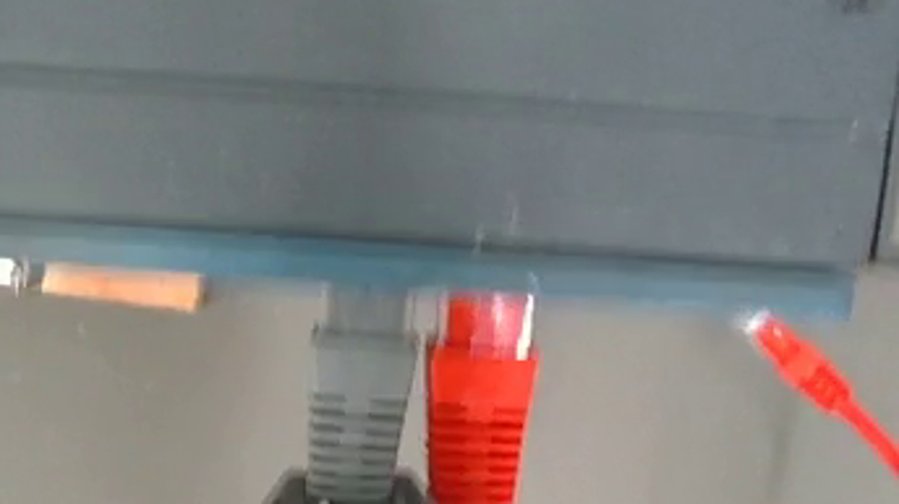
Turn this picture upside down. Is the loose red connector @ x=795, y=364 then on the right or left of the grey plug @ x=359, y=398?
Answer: left
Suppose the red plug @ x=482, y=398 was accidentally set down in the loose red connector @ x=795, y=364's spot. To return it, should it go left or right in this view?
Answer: left
